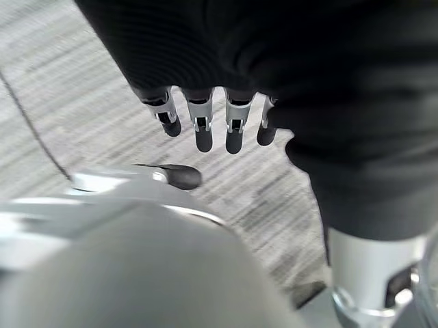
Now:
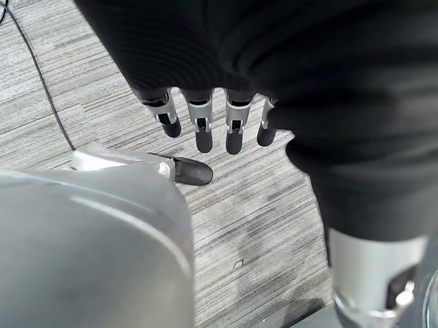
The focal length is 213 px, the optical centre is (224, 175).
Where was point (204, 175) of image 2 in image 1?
[193, 179]
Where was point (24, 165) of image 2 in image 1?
[16, 192]
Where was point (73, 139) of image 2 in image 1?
[60, 160]
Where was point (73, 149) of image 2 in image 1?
[62, 171]
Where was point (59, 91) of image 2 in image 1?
[38, 116]
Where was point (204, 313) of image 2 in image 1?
hidden
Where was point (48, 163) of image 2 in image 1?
[39, 188]
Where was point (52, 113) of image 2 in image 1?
[34, 139]
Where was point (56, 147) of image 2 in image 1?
[44, 171]
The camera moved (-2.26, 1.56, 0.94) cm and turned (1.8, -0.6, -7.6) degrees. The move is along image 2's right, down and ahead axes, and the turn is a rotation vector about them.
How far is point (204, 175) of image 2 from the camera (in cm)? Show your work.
In image 1: (193, 179)
Lens distortion: small
Corrected for the turn = (193, 179) rotated by (-1.8, 0.6, 7.6) degrees = (195, 182)
Parallax in x = 195 − 204 = -9 px, too small to triangulate
Depth by eye ≈ 51.3 cm
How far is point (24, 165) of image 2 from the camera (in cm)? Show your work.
In image 1: (16, 192)
Lens distortion: small
Corrected for the turn = (16, 192) rotated by (-1.8, 0.6, 7.6) degrees = (19, 171)
Parallax in y = 171 − 165 = 6 px, too small to triangulate
Depth by eye ≈ 45.7 cm
